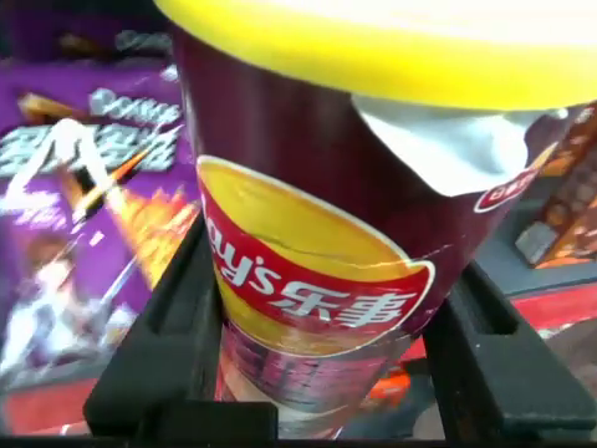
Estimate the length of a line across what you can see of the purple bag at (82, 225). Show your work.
True size ≈ 22.6 cm
Edge pixels: (69, 63), (94, 362)
Size in pixels = √((94 − 69)² + (362 − 63)²) = 300 px
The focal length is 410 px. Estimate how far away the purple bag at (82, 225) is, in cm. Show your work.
Depth = focal length × true size ÷ size in pixels = 410 × 22.6 ÷ 300 = 30.9 cm
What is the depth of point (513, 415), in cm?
6.5
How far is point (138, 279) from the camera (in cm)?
30.7
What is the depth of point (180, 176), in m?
0.315
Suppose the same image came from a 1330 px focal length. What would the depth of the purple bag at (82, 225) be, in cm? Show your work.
Depth = focal length × true size ÷ size in pixels = 1330 × 22.6 ÷ 300 = 100.2 cm
